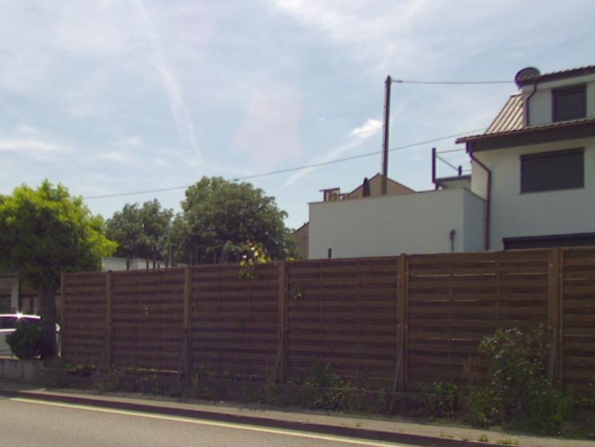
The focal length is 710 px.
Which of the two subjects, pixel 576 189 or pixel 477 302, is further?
pixel 576 189

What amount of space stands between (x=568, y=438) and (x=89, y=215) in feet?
38.4

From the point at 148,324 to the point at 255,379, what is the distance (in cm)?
242

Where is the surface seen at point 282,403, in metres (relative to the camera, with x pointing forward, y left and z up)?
(10.24, 0.21, -2.53)

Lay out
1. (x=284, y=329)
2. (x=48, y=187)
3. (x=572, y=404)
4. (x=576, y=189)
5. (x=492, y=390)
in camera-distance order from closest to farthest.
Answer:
1. (x=572, y=404)
2. (x=492, y=390)
3. (x=284, y=329)
4. (x=48, y=187)
5. (x=576, y=189)

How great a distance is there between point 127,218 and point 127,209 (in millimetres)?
751

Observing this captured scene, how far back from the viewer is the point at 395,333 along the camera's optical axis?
10.0 m

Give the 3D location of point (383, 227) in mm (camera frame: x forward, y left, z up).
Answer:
(22845, -2560, -142)

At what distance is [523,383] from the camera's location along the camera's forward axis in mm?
8910

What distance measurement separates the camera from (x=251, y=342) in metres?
11.1

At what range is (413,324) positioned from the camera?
9880mm

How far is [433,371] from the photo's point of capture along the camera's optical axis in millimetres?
9692

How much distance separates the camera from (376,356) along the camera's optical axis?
10094 mm

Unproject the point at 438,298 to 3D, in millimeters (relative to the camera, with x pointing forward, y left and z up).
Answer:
(9770, -1805, -969)

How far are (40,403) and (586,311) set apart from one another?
322 inches

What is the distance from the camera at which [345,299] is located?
34.2ft

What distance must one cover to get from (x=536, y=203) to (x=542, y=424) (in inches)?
621

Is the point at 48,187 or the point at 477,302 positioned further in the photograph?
the point at 48,187

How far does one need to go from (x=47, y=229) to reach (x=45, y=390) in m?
3.54

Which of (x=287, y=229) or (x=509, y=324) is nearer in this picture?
(x=509, y=324)

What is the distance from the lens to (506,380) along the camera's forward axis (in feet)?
29.3

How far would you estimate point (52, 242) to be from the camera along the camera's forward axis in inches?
570

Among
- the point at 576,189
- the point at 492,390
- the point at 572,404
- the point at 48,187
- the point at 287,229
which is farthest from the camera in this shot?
the point at 287,229
